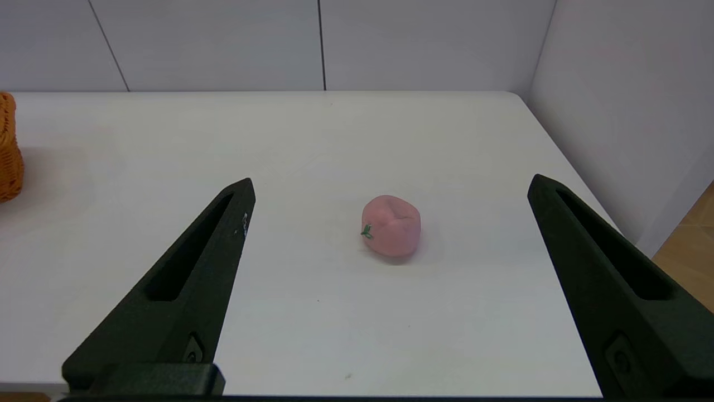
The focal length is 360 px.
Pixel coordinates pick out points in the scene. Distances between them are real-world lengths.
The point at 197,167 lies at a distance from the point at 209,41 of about 11.0 in.
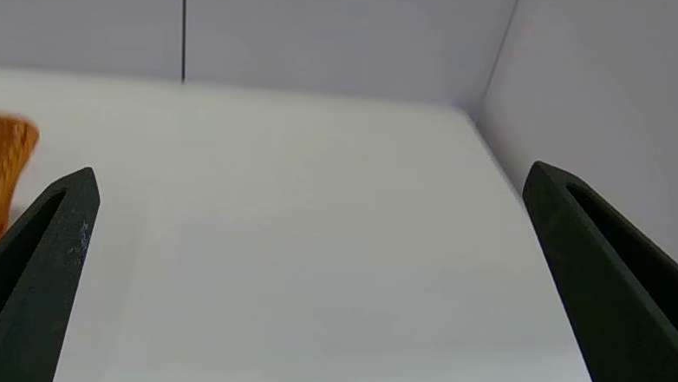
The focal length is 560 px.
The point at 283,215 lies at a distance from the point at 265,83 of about 10.6 in.
